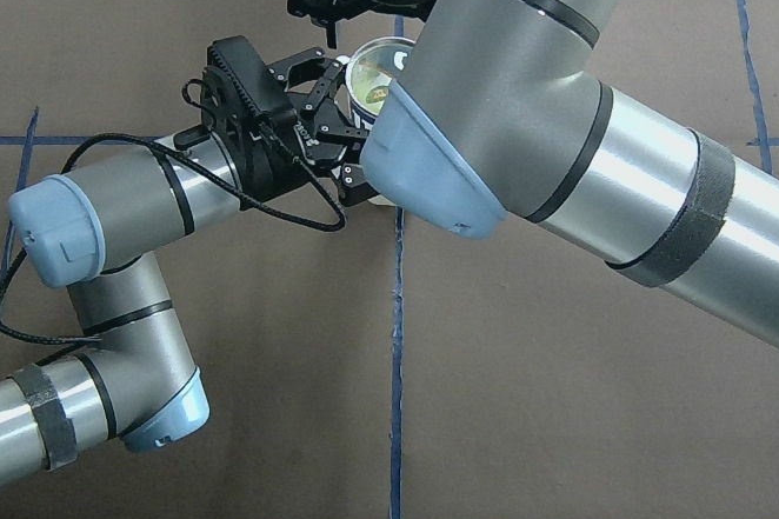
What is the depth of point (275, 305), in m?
0.83
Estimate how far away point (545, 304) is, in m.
0.83
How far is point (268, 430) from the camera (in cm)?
78.9
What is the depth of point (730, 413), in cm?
79.5
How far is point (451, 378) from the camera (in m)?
0.81
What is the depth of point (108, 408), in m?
0.64
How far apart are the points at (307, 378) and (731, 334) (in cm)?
42.4
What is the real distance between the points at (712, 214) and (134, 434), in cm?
49.4
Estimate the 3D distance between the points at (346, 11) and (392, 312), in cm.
35.0
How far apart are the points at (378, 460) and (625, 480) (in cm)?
23.3
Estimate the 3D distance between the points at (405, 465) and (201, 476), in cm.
19.1
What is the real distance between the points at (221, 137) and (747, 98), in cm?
60.9
